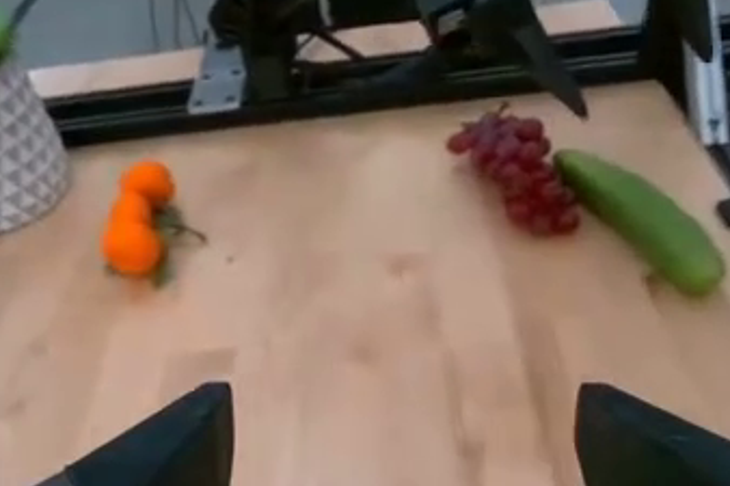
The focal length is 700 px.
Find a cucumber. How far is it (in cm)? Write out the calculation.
Pixel: (670, 240)
Edges: (622, 234), (660, 193)
Size in pixels = √((660 - 622)² + (234 - 193)²) = 56 px
Physical size ≈ 3.7 cm
Distance from the camera = focal length × physical size / size in pixels = 700 × 3.7 / 56 = 46.2 cm
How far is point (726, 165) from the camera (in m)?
0.55
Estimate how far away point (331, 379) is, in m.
0.45
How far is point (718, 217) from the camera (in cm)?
51.2
